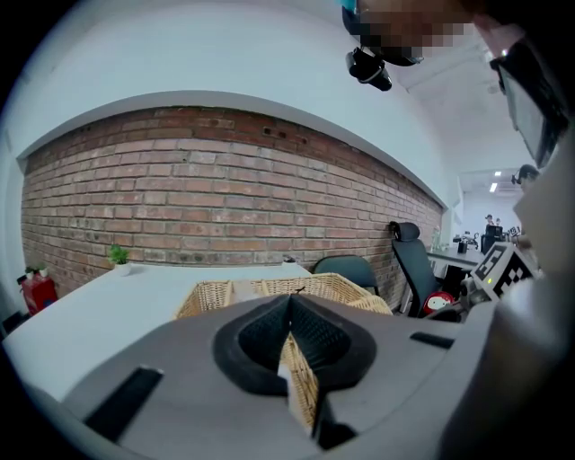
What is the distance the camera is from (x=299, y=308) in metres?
0.088

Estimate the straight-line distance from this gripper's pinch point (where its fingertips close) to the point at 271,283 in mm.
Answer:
172

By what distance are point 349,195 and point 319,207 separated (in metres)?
0.229

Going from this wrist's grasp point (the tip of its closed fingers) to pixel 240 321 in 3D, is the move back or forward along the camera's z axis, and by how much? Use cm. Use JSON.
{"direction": "back", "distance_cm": 4.9}

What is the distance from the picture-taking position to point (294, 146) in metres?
0.588

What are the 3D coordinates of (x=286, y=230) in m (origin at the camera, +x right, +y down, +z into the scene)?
(-0.010, 0.008, 0.604)

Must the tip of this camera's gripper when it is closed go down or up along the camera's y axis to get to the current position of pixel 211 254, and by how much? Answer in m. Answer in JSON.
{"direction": "down", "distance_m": 0.051}

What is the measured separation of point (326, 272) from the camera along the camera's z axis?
0.609 meters

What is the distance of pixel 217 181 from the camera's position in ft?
1.595

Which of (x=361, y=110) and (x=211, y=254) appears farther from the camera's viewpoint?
(x=361, y=110)

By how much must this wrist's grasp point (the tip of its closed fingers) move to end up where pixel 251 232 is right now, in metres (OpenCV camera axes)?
(-0.162, -0.039, 0.439)

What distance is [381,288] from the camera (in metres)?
0.949

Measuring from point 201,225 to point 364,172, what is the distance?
942 millimetres

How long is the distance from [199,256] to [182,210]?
191 millimetres

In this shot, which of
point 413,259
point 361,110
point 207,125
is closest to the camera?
point 207,125

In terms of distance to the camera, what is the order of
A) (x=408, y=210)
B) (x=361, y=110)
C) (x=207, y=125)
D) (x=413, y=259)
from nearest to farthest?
1. (x=207, y=125)
2. (x=361, y=110)
3. (x=413, y=259)
4. (x=408, y=210)

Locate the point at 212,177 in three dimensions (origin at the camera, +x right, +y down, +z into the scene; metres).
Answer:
(-0.300, -0.203, 0.477)

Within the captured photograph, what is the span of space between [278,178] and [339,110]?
1.488 ft

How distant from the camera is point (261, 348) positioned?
0.065m

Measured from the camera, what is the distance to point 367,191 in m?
0.785

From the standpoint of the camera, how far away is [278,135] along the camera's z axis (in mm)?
556

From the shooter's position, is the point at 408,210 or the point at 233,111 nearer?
the point at 233,111

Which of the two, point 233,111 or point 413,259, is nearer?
point 233,111

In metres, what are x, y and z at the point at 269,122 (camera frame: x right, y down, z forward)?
(-0.086, -0.495, 0.534)

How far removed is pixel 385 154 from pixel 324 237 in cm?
64.9

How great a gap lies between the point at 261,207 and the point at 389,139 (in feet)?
2.969

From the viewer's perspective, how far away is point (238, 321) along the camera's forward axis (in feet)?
0.199
